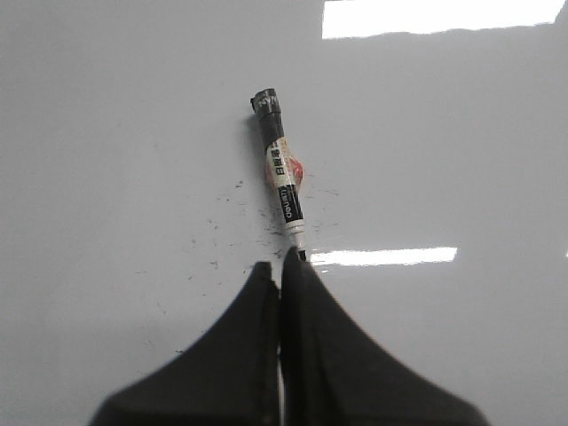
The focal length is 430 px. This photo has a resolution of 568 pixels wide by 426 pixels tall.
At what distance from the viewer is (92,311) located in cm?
33.3

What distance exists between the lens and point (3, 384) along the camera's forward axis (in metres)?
0.32

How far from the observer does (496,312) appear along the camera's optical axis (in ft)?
1.10

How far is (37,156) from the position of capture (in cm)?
35.6

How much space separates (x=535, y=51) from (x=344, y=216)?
0.22 meters

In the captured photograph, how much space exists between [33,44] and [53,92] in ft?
0.16

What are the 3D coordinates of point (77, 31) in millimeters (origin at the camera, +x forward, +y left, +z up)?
(377, 178, 139)

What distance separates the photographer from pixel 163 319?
33.2 cm

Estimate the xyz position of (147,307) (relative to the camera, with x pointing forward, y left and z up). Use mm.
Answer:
(334, 105, -87)

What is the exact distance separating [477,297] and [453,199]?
3.08 inches

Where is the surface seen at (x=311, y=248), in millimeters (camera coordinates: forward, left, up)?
(344, -22, -43)

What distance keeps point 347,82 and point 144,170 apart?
185 mm

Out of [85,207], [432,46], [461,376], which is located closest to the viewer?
[461,376]

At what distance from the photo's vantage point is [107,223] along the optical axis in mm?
346

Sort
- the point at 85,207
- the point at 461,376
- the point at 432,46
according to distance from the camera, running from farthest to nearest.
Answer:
the point at 432,46, the point at 85,207, the point at 461,376

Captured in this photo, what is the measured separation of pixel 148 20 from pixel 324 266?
0.26m

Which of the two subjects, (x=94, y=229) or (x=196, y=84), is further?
(x=196, y=84)

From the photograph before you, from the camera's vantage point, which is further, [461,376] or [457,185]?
[457,185]

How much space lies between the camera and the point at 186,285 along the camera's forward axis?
1.107 feet

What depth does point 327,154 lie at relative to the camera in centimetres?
35.9

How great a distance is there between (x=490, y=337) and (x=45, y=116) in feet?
1.29

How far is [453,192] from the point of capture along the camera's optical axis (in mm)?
354

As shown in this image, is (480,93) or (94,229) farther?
(480,93)
